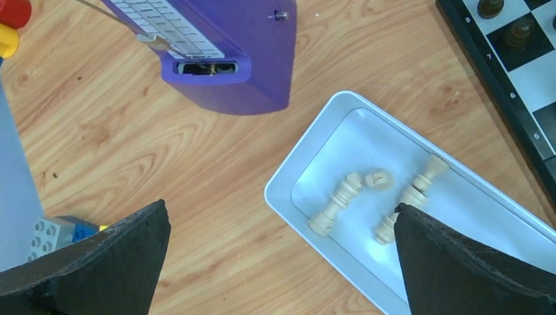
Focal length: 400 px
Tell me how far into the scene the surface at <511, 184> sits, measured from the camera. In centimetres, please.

27.6 centimetres

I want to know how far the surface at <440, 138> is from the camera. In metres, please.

0.297 metres

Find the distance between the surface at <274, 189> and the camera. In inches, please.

11.6 inches

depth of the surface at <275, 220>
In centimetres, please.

33.8 centimetres

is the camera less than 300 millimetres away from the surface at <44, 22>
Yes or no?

No

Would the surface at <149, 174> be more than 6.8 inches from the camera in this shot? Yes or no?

Yes

